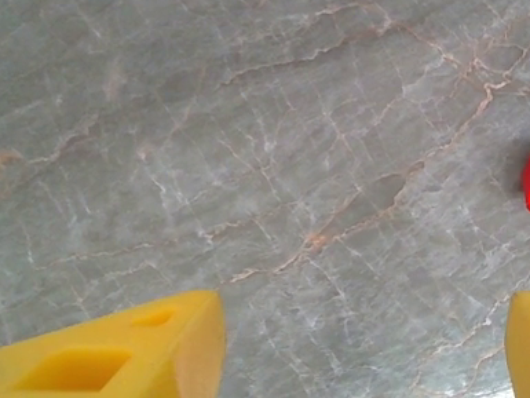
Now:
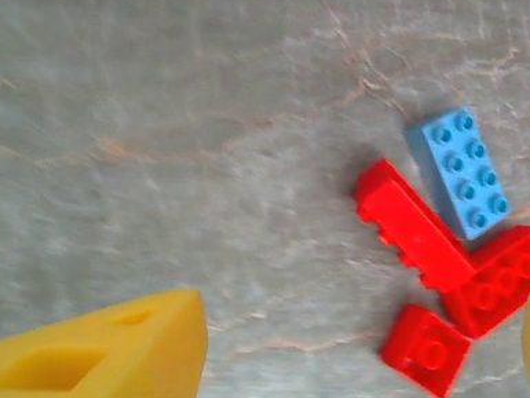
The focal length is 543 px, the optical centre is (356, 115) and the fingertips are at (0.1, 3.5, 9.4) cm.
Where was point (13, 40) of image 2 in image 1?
[219, 193]
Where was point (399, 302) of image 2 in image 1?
out of view
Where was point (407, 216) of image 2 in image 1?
out of view
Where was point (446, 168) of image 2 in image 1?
out of view
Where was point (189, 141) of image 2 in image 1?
[367, 208]
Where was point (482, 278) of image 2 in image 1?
out of view
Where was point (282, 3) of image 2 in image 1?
[387, 60]
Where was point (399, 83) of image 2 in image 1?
[523, 69]
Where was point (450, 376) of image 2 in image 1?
out of view
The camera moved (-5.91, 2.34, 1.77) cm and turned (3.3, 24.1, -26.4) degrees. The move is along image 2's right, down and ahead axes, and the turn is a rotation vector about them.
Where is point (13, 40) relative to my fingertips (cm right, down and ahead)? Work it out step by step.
Match in image 1: (219, 193)
Lens distortion: small
Corrected for the turn = (219, 193) rotated by (-3.3, -24.1, 26.4) degrees = (-102, 99)
Disparity in x = -102 - 13 = -115 px
Pixels from centre = -102 - 356 = -458 px
Depth = (focal length * move right - pixels from centre * move ahead) / disparity = (543 * (-5.91) - (-458) * 1.77) / (-115) = (-3209.13 - (-810.66)) / (-115) = -2398.47 / (-115) = 20.9 cm
Right of the camera ≈ -13.4 cm
Down from the camera ≈ -2.9 cm
From the fingertips = (right, down, depth) - fingertips = (-13.4, -2.9, 20.9) - (0.1, 3.5, 9.4) = (-13.5, -6.4, 11.5) cm
Is that point where the fingertips would close? no
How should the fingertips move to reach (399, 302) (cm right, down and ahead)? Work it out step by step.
Match in image 1: out of view, so can't triangulate
Estimated depth ≈ 27.8 cm
Right of the camera = (x - centre x) * depth / focal length = (399 - 356) * 27.8 / 543 = 2.2 cm
Down from the camera = (y - centre y) * depth / focal length = (302 - 115) * 27.8 / 543 = 9.6 cm
From the fingertips = (right, down, depth) - fingertips = (2.2, 9.6, 27.8) - (0.1, 3.5, 9.4) = (2.1, 6.1, 18.4) cm
Is that point where the fingertips would close? no
